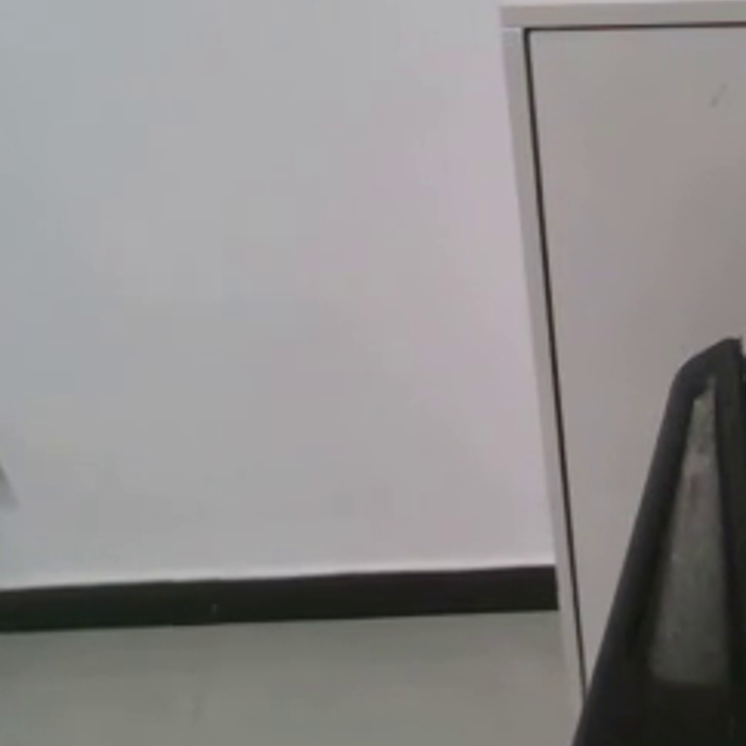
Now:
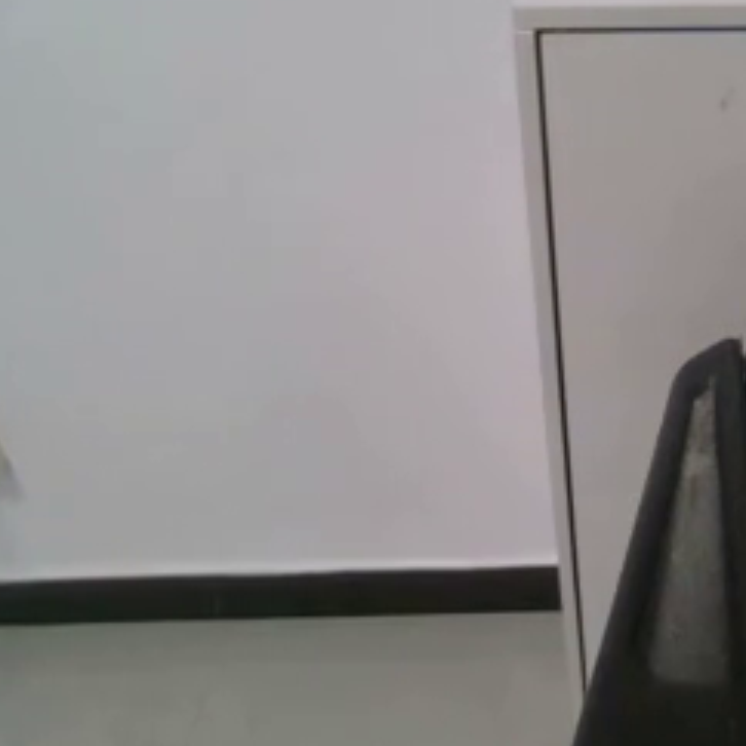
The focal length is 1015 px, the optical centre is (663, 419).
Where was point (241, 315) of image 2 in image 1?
[233, 319]
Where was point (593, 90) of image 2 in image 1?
[584, 89]
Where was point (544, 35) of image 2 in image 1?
[532, 33]
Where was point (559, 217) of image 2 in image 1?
[550, 217]
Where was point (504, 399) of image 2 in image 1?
[498, 399]
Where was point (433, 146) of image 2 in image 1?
[423, 146]
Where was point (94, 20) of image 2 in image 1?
[79, 23]
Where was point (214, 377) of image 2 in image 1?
[207, 381]
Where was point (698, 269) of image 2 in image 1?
[691, 268]
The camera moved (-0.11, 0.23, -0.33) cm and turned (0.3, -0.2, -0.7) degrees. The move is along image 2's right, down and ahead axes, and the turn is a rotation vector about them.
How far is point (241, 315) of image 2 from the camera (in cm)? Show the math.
In image 1: (233, 319)
Lens distortion: small
Corrected for the turn = (233, 319) rotated by (-0.3, 0.2, 0.7) degrees = (239, 319)
Disparity in y = 319 - 315 = 4 px, too small to triangulate
Estimated depth ≈ 74.1 cm
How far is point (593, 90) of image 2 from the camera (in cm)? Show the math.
In image 1: (584, 89)
Lens distortion: small
Corrected for the turn = (584, 89) rotated by (-0.3, 0.2, 0.7) degrees = (592, 94)
Disparity in y = 94 - 90 = 4 px, too small to triangulate
Estimated depth ≈ 38.3 cm
